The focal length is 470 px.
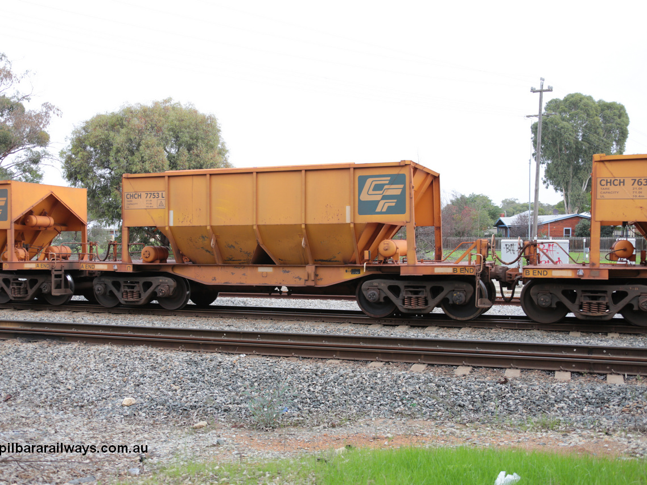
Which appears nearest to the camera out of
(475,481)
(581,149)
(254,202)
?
(475,481)

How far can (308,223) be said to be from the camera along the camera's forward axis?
404 inches

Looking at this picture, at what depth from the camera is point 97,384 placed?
6.27m

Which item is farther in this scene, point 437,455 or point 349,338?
point 349,338

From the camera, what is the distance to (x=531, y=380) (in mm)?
6157

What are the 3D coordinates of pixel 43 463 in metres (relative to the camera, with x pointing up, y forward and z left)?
(-1.89, 3.99, 2.39)

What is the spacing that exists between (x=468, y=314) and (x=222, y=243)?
575 cm

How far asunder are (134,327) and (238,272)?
2.72 meters

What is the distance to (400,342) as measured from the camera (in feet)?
25.3

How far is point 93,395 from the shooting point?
5947 mm

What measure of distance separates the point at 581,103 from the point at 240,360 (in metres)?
70.6

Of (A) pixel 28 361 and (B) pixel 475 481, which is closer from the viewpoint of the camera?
(B) pixel 475 481

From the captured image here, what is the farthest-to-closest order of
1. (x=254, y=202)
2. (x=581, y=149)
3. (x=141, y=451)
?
(x=581, y=149) > (x=254, y=202) > (x=141, y=451)

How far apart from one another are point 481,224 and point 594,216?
44310 millimetres

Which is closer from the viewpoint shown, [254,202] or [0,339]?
[0,339]

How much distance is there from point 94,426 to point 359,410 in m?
2.94

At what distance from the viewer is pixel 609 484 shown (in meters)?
3.21

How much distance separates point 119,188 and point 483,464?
27.1m

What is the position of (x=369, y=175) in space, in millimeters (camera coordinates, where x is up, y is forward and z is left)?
(1415, 10012, -979)

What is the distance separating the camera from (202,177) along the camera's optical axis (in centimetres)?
1108

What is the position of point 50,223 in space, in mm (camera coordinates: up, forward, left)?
(575, 13915, 8117)

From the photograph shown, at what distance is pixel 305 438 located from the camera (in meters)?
4.83

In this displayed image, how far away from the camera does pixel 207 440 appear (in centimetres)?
471
